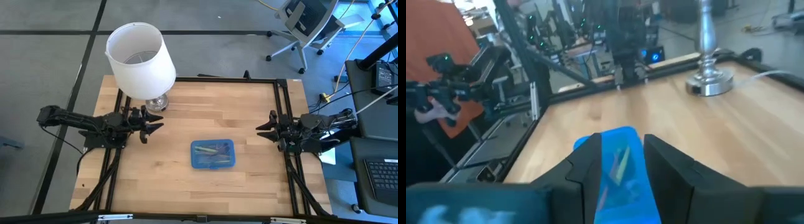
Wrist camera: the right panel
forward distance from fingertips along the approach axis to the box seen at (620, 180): 0.190 metres
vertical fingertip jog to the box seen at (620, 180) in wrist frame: 0.180 metres down
